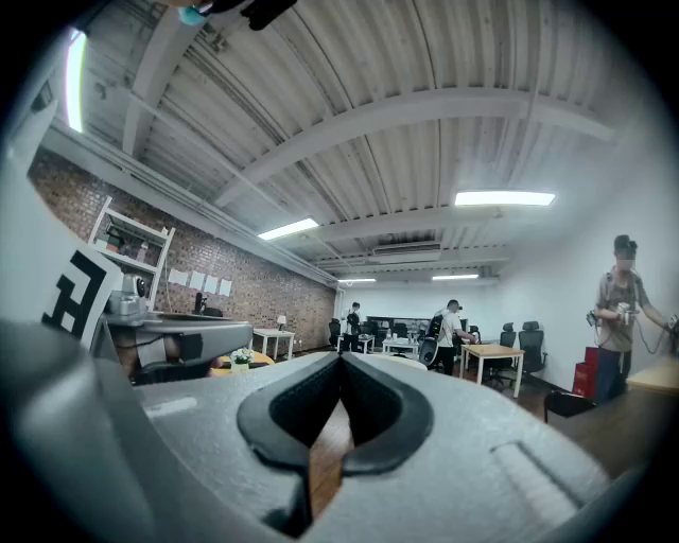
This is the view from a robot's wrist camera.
Query: The point at <319, 237> vs the point at <241, 156>: how much deeper into the scene is the first in centimetres? Number only.
Result: 155
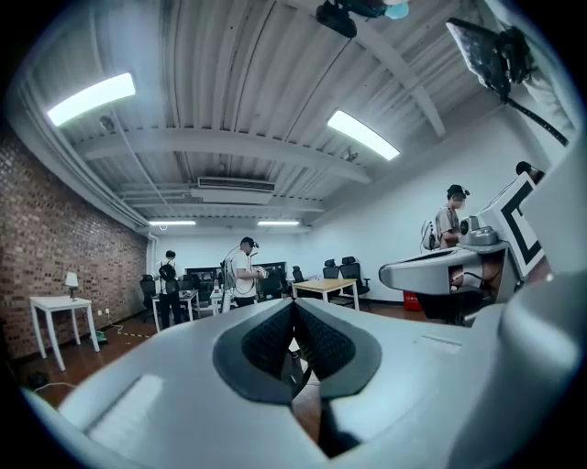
Query: The point at <184, 237> vs the point at <367, 193>: how much deeper into the scene is the first in centimetres? Number only.
Result: 92
